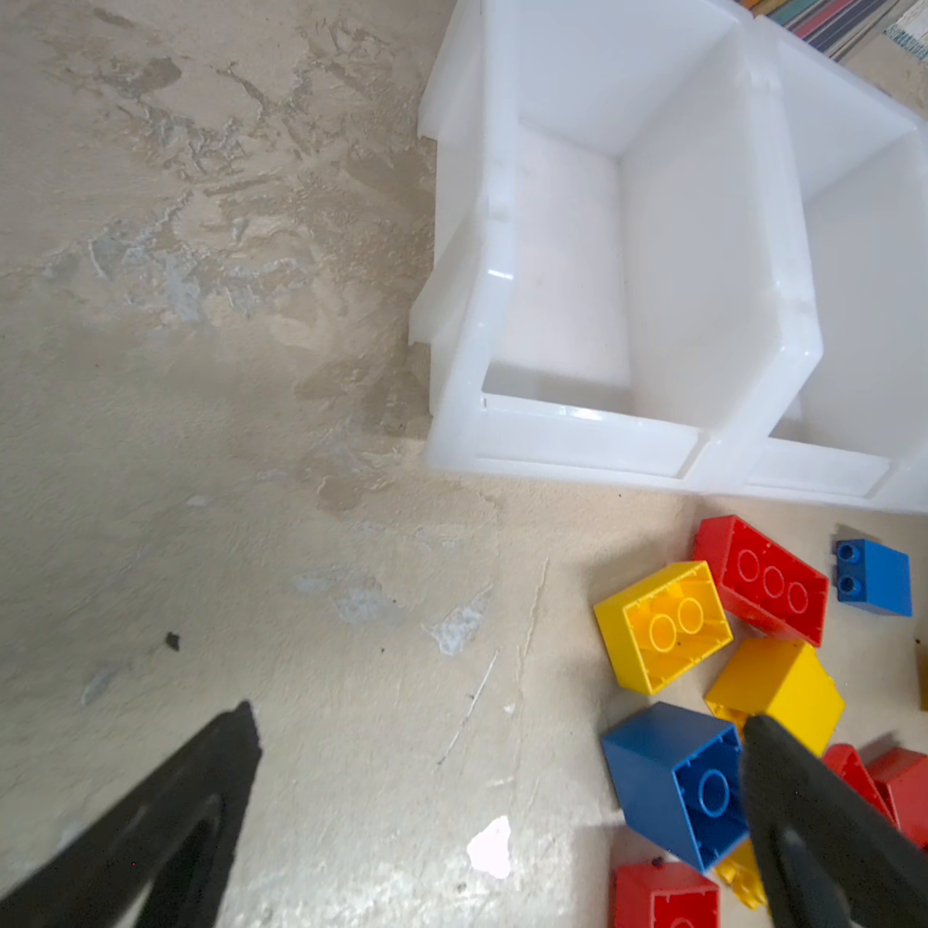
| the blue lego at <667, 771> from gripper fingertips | 4.2 inches |
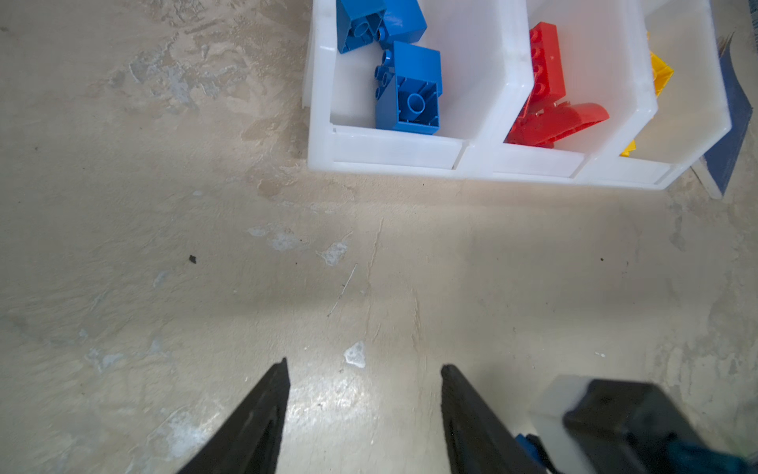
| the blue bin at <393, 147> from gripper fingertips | 5.0 inches |
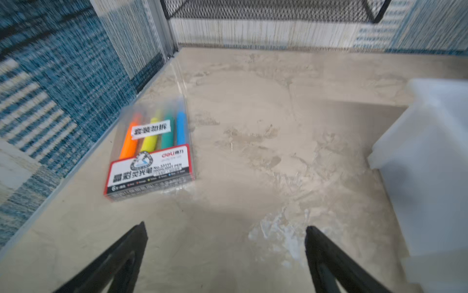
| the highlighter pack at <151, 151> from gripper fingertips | 5.4 inches |
